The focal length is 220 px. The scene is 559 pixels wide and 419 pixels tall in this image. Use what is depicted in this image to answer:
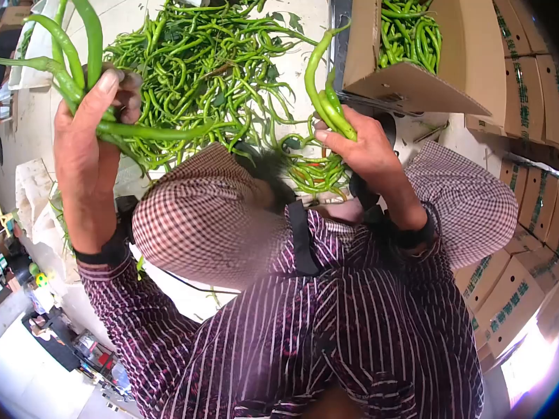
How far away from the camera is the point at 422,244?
0.256 m

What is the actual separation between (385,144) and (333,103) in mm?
81

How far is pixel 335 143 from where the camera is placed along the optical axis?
248 millimetres

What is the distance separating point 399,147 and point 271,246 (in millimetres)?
518

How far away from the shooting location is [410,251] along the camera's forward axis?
0.269 metres

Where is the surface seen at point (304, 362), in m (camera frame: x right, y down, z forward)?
(0.027, 0.149, 0.169)

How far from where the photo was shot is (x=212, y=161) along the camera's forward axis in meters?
0.382

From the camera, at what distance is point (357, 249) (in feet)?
1.136

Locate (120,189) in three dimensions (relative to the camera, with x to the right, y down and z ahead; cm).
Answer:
(-50.2, -5.7, 54.3)

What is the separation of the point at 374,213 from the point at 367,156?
0.349 ft

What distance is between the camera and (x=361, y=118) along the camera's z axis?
0.228m

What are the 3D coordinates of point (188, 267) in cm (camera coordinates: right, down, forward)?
(-10.2, 6.8, 22.3)

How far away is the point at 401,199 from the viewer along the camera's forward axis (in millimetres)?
226

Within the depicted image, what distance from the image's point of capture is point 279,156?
2.042ft

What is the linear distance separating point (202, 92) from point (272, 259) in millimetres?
530

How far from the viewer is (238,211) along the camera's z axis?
29.0 cm

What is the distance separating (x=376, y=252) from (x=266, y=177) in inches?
15.80
